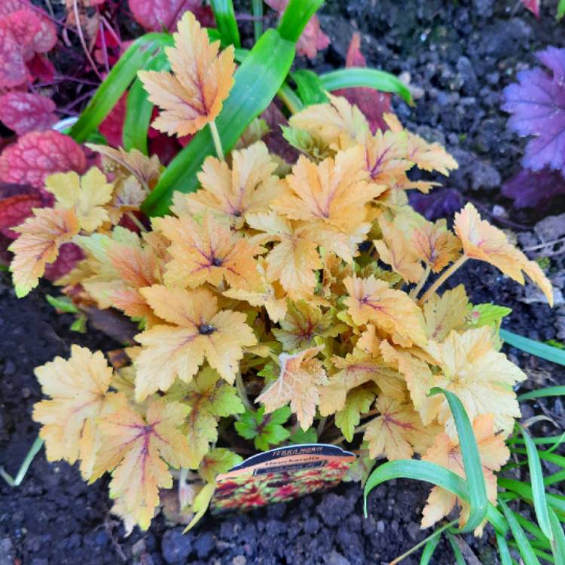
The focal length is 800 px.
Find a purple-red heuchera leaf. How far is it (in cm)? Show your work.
Location: (364, 94)
Edges: (351, 38), (379, 129)
Size in the image = sqrt((379 - 351)**2 + (129 - 38)**2) = 95 px
Physical size ~ 6.9 cm
Depth = focal length * physical size / size in the image = 800 * 6.9 / 95 = 58.1 cm
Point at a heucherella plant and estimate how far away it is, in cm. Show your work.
Location: (267, 300)
Edges: (15, 285), (550, 300)
Size in the image = sqrt((550 - 15)**2 + (300 - 285)**2) = 535 px
Physical size ~ 28.4 cm
Depth = focal length * physical size / size in the image = 800 * 28.4 / 535 = 42.5 cm
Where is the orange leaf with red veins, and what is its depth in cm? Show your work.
Location: (142, 455)
Edges: (132, 518), (153, 401)
Size in the image = sqrt((153 - 132)**2 + (518 - 401)**2) = 119 px
Physical size ~ 6.0 cm
Depth = focal length * physical size / size in the image = 800 * 6.0 / 119 = 40.3 cm
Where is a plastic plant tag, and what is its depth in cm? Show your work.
Location: (280, 475)
Edges: (214, 495), (354, 456)
Size in the image = sqrt((354 - 214)**2 + (495 - 456)**2) = 145 px
Physical size ~ 8.3 cm
Depth = focal length * physical size / size in the image = 800 * 8.3 / 145 = 45.8 cm
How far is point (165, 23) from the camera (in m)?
0.576
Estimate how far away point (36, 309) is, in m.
0.570
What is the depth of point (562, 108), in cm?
57.1
